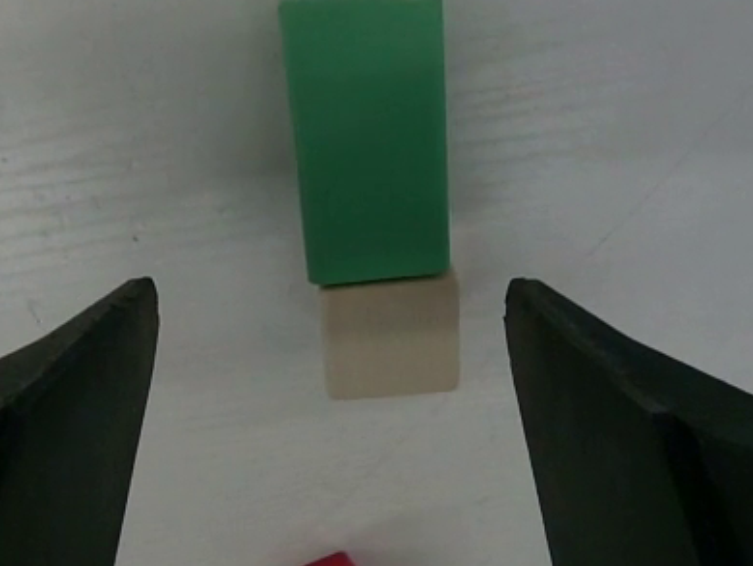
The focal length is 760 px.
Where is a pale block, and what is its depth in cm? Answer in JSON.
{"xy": [390, 331], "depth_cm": 16.3}
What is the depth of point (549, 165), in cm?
18.1
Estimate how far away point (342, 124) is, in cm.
14.3
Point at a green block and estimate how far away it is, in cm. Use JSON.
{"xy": [360, 29], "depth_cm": 13.6}
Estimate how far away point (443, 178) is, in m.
0.15
